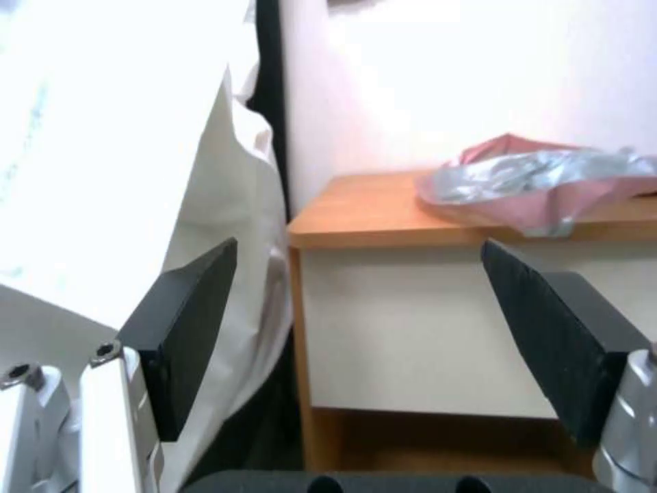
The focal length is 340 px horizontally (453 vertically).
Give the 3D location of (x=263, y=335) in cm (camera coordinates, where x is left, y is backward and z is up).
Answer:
(8.4, -42.8, -8.7)

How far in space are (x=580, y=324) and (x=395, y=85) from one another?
0.576 meters

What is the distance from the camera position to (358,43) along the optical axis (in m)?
0.604

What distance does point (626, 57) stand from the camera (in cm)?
53.2

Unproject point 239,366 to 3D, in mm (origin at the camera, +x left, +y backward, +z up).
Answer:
(95, -355, -97)

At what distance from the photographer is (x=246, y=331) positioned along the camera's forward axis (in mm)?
379

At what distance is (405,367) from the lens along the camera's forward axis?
0.358m

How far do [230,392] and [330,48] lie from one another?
1.583 feet

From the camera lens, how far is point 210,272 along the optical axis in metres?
0.110

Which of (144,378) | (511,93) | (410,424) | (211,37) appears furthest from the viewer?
(410,424)

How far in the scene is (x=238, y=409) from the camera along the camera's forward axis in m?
0.356

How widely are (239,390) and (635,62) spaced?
0.697m

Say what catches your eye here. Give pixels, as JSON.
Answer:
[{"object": "table", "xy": [369, 206]}]

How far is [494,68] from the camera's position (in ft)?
1.875

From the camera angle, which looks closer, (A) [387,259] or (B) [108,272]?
(B) [108,272]

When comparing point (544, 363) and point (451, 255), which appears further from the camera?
point (451, 255)

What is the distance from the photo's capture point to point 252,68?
0.502 m

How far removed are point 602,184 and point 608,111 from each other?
17.25 inches
